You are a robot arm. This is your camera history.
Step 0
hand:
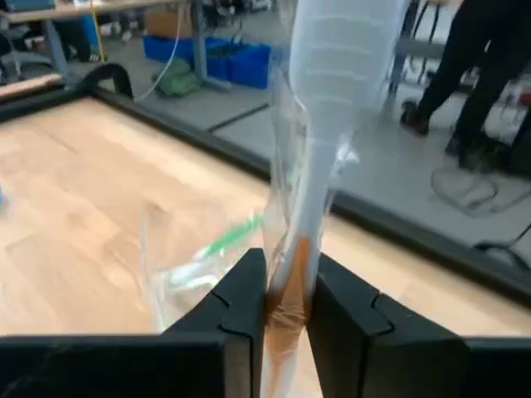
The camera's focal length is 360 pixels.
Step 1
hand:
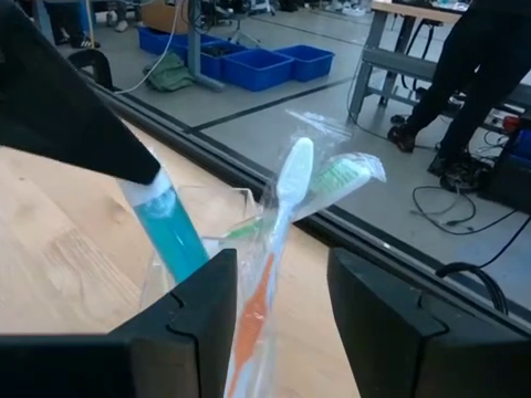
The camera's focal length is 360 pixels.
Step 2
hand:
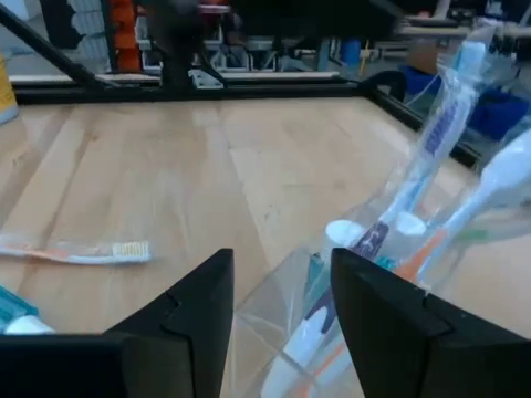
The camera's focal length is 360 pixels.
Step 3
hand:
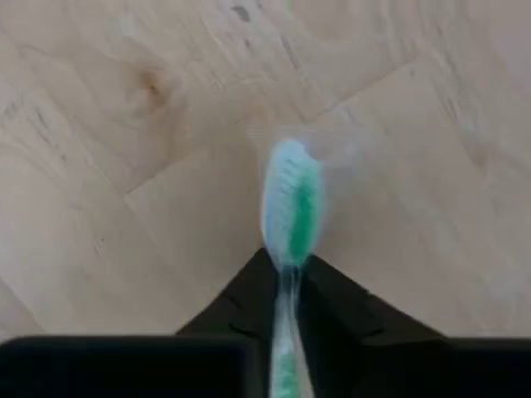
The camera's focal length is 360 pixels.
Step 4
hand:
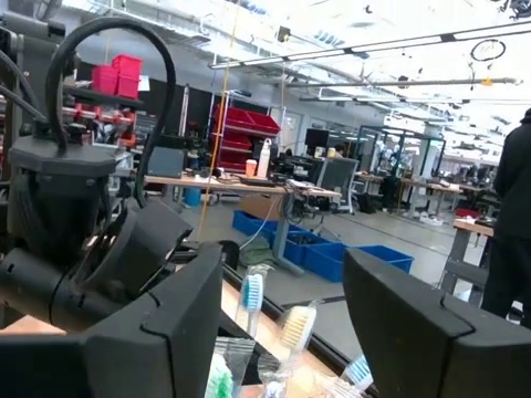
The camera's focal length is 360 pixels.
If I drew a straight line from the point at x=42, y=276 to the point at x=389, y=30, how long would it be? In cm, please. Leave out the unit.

521

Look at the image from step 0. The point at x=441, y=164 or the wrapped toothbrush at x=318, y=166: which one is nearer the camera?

wrapped toothbrush at x=318, y=166

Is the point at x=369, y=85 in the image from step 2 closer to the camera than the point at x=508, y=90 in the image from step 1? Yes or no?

yes

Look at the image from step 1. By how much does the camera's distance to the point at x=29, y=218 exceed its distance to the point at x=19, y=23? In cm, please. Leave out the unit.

22

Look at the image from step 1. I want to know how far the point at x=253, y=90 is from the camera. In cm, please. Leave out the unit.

305

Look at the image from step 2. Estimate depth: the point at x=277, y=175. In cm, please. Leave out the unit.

43

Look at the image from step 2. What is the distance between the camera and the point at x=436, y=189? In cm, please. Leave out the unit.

43

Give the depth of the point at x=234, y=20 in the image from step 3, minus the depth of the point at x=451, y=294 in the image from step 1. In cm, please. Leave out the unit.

-21

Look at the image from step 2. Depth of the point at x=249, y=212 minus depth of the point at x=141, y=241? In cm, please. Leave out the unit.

5

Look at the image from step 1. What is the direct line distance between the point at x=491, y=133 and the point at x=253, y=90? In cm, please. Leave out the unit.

178

